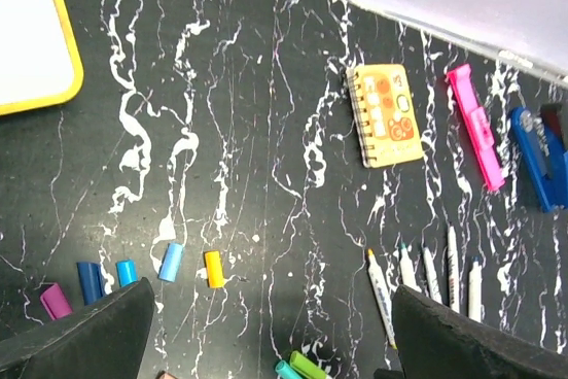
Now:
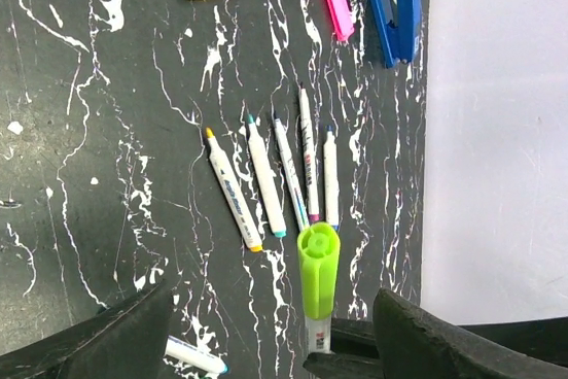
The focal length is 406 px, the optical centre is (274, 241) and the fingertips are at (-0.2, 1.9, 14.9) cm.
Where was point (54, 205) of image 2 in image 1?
[265, 285]
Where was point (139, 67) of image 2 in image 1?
[328, 207]
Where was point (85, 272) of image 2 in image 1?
[274, 331]
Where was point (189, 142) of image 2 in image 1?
[355, 257]
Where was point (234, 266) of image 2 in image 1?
[377, 356]
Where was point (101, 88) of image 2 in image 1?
[304, 219]
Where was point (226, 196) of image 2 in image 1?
[378, 299]
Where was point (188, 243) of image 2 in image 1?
[344, 329]
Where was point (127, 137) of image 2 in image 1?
[314, 250]
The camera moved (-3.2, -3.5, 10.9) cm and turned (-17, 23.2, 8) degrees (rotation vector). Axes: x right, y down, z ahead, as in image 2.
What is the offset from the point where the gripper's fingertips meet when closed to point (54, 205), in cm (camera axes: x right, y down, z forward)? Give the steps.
Same point in image 1: (265, 285)
Lens distortion: small, but the shift is too small to rely on once the turn is undone
Depth by eye ≈ 22.4 cm
Right of the camera ≈ -12.3 cm
Down from the camera ≈ -2.0 cm
From the fingertips = (right, down, depth) − fingertips = (-12.3, -2.0, 22.4) − (-0.2, 1.9, 14.9) = (-12.1, -3.9, 7.5) cm
Between the fingers? no
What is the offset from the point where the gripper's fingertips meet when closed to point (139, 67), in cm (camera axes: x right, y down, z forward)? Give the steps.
Same point in image 1: (328, 207)
Lens distortion: small, but the shift is too small to rely on once the turn is undone
Depth by eye ≈ 25.4 cm
Right of the camera ≈ -8.6 cm
Down from the camera ≈ -11.0 cm
From the fingertips = (right, down, depth) − fingertips = (-8.6, -11.0, 25.4) − (-0.2, 1.9, 14.9) = (-8.4, -12.9, 10.5) cm
Between the fingers? no
